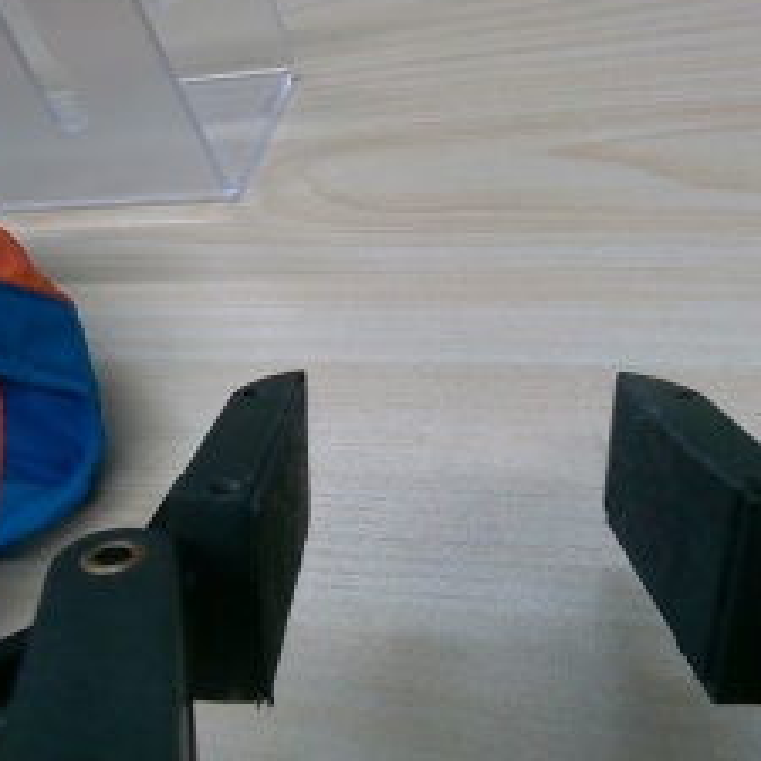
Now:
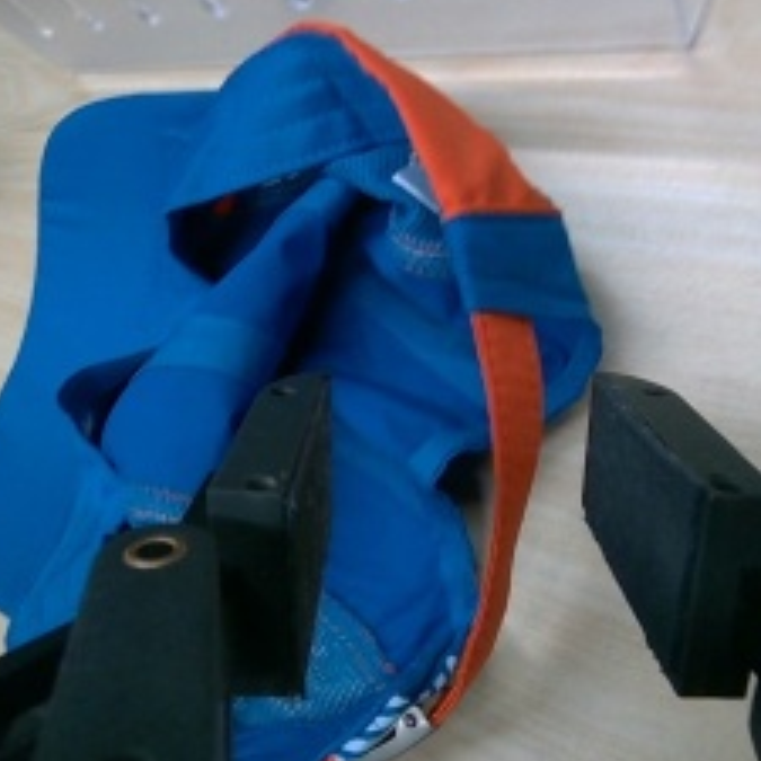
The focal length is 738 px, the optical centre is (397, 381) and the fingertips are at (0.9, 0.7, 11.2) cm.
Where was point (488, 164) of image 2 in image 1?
out of view
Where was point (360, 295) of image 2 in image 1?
out of view
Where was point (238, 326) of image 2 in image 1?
out of view
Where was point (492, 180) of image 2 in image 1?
out of view
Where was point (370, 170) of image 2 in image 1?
out of view
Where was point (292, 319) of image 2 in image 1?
out of view
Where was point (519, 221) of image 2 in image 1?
[4, 290]
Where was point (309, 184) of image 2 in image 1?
out of view
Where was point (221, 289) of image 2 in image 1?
out of view
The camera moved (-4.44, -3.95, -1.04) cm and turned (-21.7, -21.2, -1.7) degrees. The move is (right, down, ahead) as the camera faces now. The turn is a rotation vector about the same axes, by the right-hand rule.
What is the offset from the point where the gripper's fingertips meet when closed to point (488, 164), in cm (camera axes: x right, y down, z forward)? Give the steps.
Match in image 1: out of view, so can't triangulate
Depth by eye ≈ 15.1 cm
Right of the camera = (x - centre x) × depth / focal length = (488 - 397) × 15.1 / 738 = 1.9 cm
Down from the camera = (y - centre y) × depth / focal length = (164 - 381) × 15.1 / 738 = -4.4 cm
Offset = (right, down, depth) - fingertips = (1.9, -4.4, 15.1) - (0.9, 0.7, 11.2) = (1.0, -5.1, 3.9) cm
Between the fingers? no
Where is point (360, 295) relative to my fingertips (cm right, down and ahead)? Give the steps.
Match in image 1: out of view, so can't triangulate
Depth by eye ≈ 20.0 cm
Right of the camera = (x - centre x) × depth / focal length = (360 - 397) × 20.0 / 738 = -1.0 cm
Down from the camera = (y - centre y) × depth / focal length = (295 - 381) × 20.0 / 738 = -2.3 cm
Offset = (right, down, depth) - fingertips = (-1.0, -2.3, 20.0) - (0.9, 0.7, 11.2) = (-1.9, -3.0, 8.8) cm
Between the fingers? no
